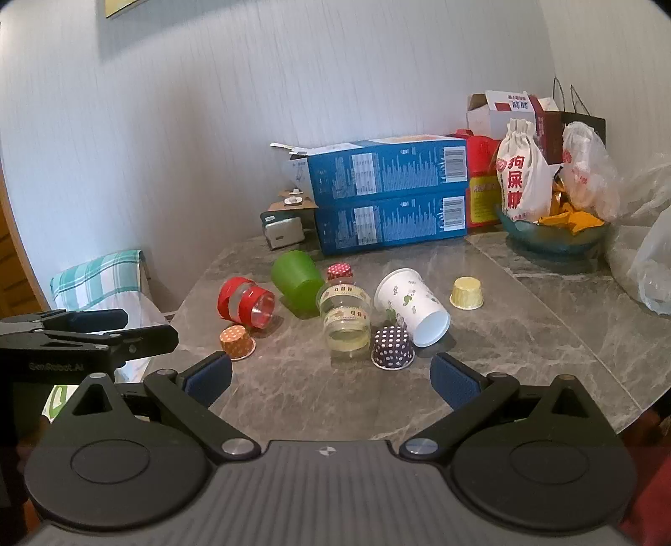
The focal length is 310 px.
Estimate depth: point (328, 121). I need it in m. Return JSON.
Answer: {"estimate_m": 0.727}
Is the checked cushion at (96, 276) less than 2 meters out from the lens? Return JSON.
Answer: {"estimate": true}
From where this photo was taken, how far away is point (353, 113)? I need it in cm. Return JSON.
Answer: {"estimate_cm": 72.0}
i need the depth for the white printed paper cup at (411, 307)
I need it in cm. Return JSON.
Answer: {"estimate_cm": 33.0}
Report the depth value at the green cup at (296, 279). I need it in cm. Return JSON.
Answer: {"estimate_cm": 43.4}
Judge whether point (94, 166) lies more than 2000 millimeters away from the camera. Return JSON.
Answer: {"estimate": false}
